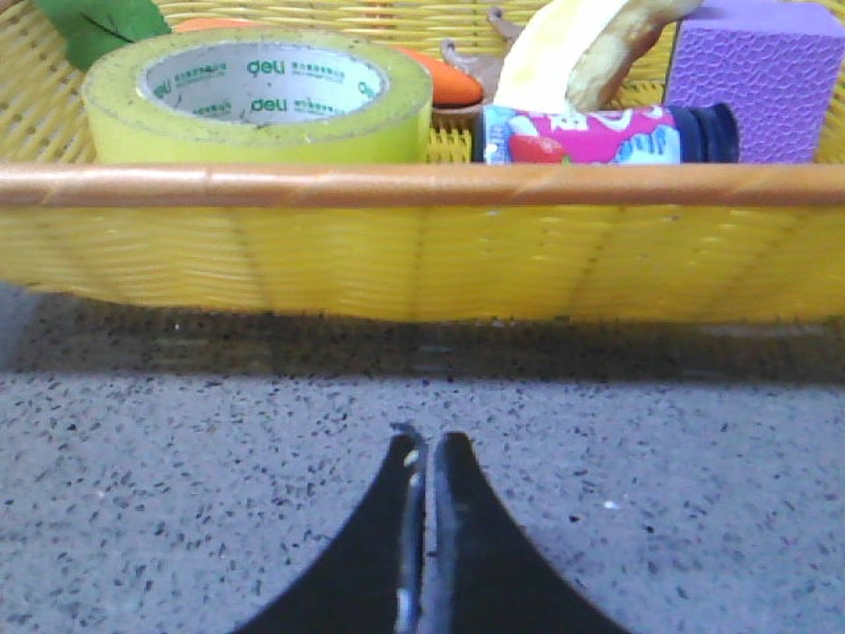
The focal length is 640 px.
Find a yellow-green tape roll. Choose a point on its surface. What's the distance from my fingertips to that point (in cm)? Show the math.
Where the fingertips would meet: at (431, 479), depth ≈ 11.7 cm
Yellow-green tape roll: at (221, 95), depth ≈ 25.1 cm
Ahead = object depth − fingertip depth = 25.1 − 11.7 = 13.4 cm
Right of the fingertips ≈ -8.0 cm
Down from the fingertips ≈ -11.2 cm
Distance = √(ahead² + right² + down²) = √(13.4² + (-8.0)² + (-11.2)²) = 19.2 cm
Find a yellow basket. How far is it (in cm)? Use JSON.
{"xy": [439, 241], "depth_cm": 15.2}
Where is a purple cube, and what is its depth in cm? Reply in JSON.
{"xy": [763, 58], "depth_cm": 25.2}
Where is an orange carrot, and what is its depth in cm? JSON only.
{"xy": [456, 89], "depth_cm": 30.9}
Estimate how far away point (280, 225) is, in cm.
14.6
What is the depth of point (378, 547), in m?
0.078
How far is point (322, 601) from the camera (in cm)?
6.8
